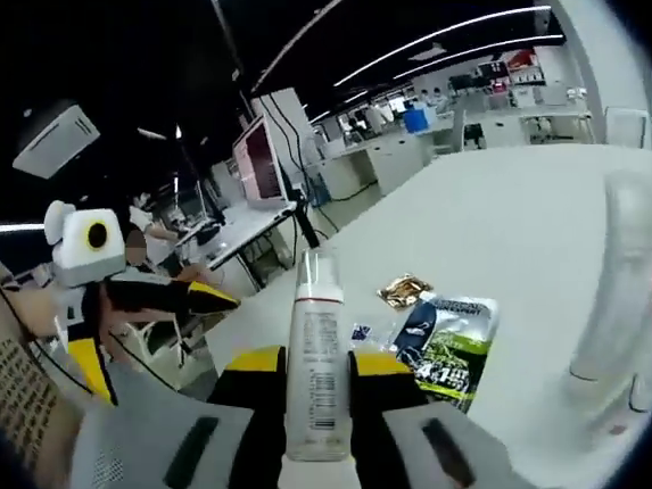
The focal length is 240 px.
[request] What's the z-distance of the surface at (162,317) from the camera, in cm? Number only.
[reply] 20.3
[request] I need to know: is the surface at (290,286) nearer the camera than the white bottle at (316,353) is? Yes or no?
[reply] No.
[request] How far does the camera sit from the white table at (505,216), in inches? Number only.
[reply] 14.6
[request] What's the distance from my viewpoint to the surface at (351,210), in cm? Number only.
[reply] 315.7
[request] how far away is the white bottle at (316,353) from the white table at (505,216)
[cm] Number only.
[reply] 45.9
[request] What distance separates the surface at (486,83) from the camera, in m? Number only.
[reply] 2.992
